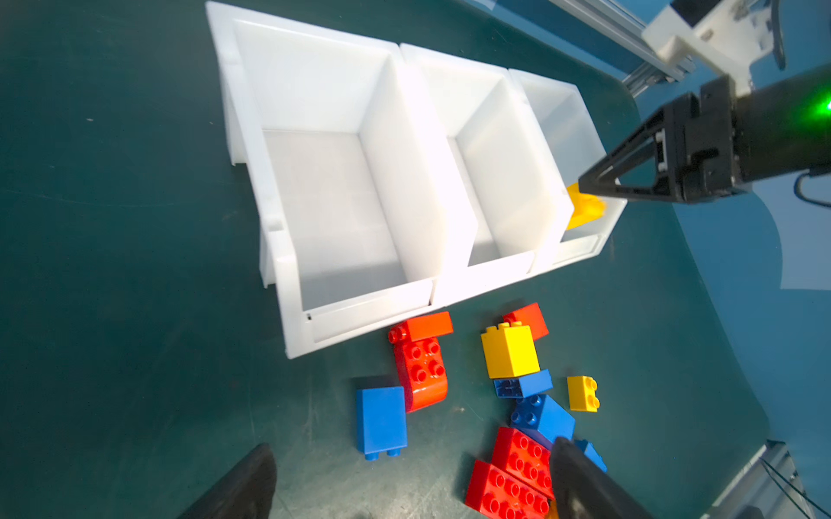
Prompt: Which is nearer the left edge of the frame, the blue brick seen at (382,415) or the long red lego seen at (520,456)?
Response: The blue brick

Prompt: If the picture were rotated 90 degrees to the right, would the blue brick seen at (382,415) sit above or below the yellow brick seen at (512,361)?
Response: Above

Prompt: To line up the gripper with the long red lego seen at (520,456), which way, right or left, should the gripper be moved in the camera's view?
Response: Right

